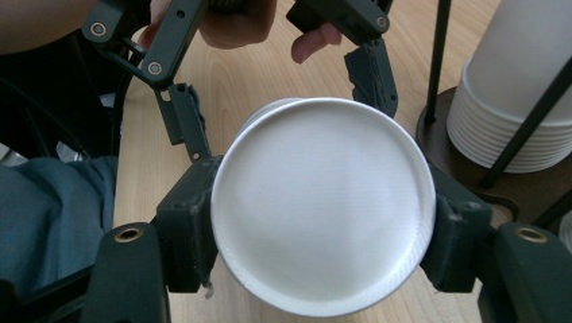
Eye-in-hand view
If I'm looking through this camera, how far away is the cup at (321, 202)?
7.4 cm

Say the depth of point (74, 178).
28.8 cm

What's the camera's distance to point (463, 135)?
20.0 cm

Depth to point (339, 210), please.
7.4 cm

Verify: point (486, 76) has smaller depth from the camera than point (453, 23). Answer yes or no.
yes

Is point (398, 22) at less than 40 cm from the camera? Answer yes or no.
yes

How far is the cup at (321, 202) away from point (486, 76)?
14.9 cm

